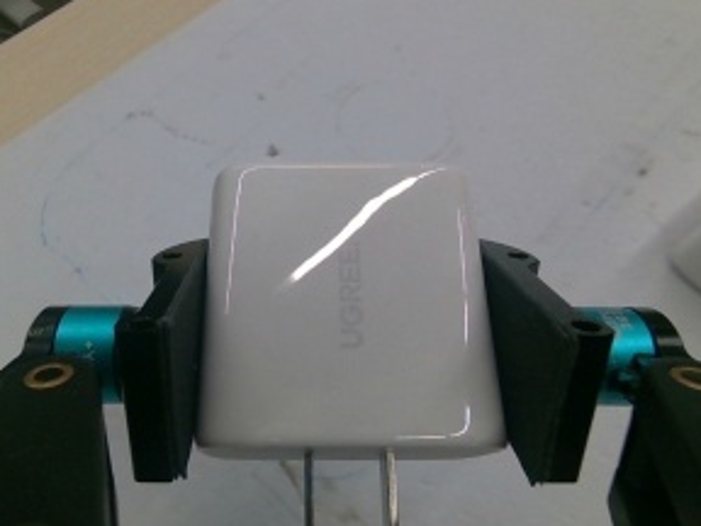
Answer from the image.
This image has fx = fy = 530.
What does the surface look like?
It is a pale, whitish surface with scattered marks and smudges.
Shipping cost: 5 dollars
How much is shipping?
5 dollars
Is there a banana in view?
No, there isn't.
Now determine: the glossy white cube-shaped charger plug seen at (349, 312) or the surface at (673, 42), which is farther from the camera?
The surface at (673, 42).
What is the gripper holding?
It is holding a glossy white charger with metal prongs.
